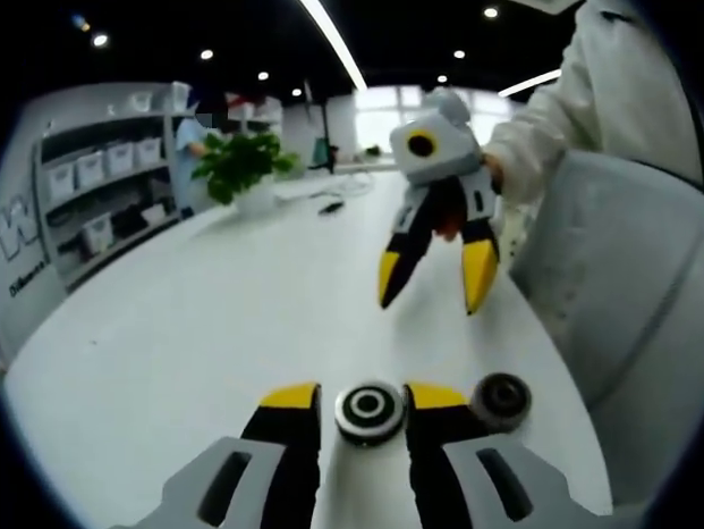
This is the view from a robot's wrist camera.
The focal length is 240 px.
Measured from the camera, pixel x=328, y=108 sits behind pixel x=407, y=305 by 3.92 m.
In this image, the depth of pixel x=269, y=117 is roughly 3.64 m.
In camera coordinates, pixel x=369, y=69 has a depth of 3.42 m.
From where the picture was taken, pixel x=240, y=285 is about 0.31 m away.
Seen from the camera, pixel x=346, y=75 lies at a depth of 3.70 m.
Measured in 3D, the distance from pixel x=328, y=108 to pixel x=488, y=215 is 5.11 m.
